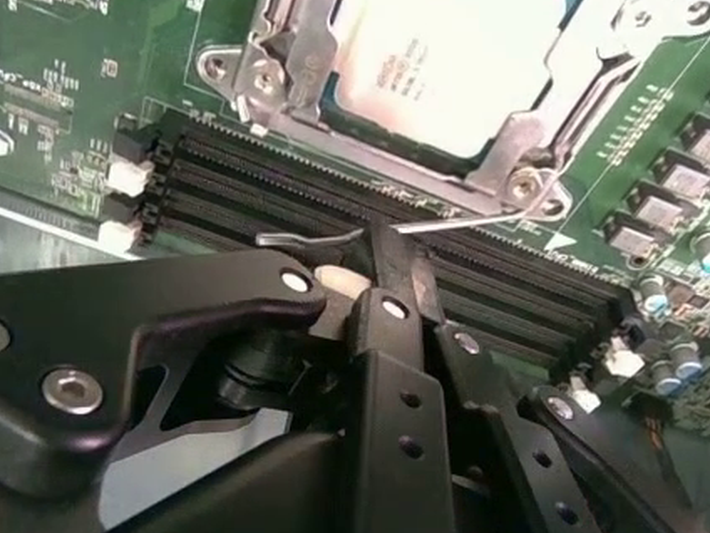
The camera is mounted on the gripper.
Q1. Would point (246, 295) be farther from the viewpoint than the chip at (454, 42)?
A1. Nope.

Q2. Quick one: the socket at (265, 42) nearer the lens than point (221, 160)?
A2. Yep.

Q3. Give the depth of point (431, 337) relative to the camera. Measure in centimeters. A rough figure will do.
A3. 12 cm.

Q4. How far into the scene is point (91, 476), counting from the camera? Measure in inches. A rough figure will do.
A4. 3 in.

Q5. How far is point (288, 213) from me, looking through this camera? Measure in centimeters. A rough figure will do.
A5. 19 cm.

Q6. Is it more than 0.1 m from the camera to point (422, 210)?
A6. Yep.

